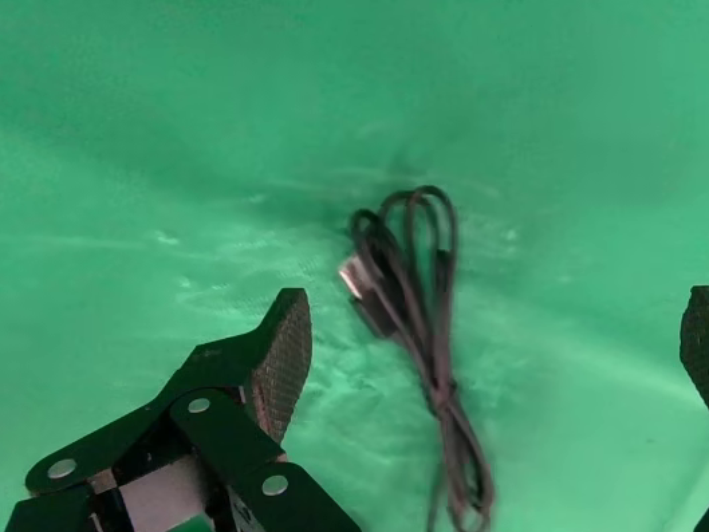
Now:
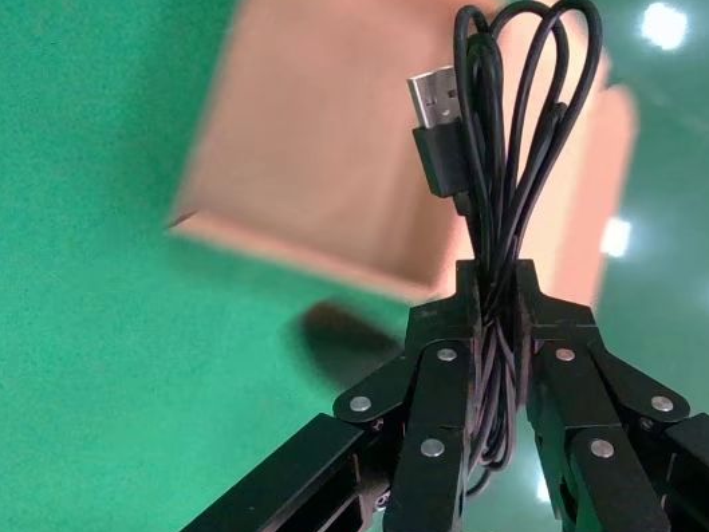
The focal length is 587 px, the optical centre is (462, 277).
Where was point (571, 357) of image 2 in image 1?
on the gripper
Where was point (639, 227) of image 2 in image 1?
out of view
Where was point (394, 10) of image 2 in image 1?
out of view
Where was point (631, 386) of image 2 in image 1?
on the gripper
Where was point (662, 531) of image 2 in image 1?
on the gripper
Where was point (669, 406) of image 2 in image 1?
on the gripper
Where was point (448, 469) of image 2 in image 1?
on the gripper
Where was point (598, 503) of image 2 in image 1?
on the gripper
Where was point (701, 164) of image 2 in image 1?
out of view
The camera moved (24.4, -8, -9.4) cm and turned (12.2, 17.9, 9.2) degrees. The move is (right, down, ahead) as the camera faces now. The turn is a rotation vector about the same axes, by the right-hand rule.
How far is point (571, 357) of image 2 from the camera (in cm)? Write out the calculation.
In image 1: it moves with the camera, so can't triangulate
Depth by eye ≈ 11.4 cm
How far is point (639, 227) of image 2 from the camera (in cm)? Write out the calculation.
In image 1: out of view, so can't triangulate
Depth by eye ≈ 61.0 cm
